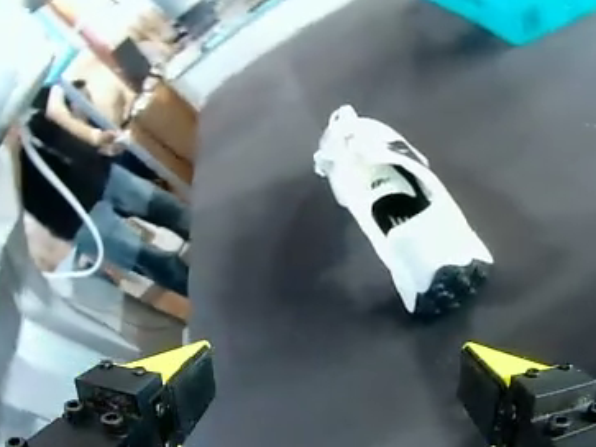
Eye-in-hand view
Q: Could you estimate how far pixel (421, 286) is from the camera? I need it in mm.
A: Approximately 259 millimetres.
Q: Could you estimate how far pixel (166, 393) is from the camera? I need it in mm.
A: Approximately 85 millimetres.
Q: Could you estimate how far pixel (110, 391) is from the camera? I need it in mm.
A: Approximately 71 millimetres.
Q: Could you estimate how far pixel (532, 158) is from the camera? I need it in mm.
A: Approximately 316 millimetres.
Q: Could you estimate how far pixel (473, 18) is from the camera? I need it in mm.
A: Approximately 482 millimetres.
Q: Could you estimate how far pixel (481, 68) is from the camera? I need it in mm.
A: Approximately 427 millimetres.
